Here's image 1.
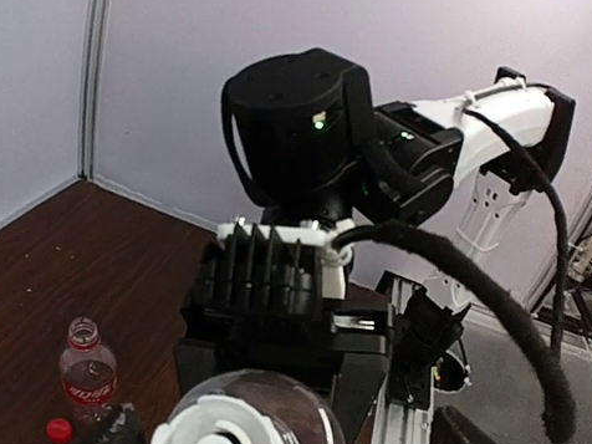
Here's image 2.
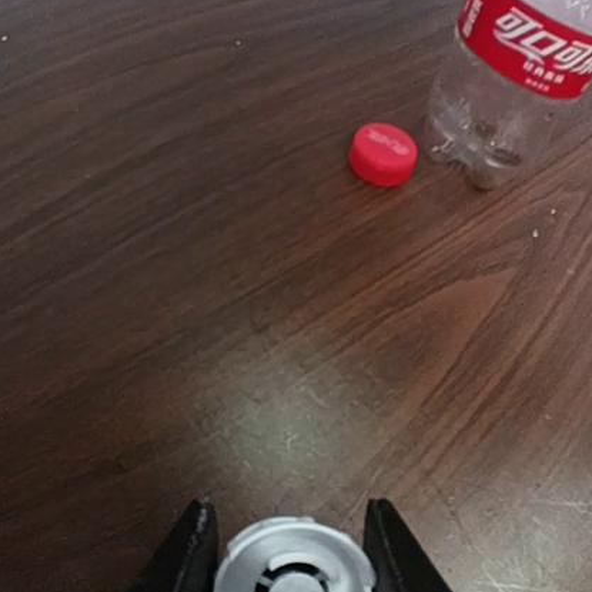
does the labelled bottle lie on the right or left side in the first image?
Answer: left
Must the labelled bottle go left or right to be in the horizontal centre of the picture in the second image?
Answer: left
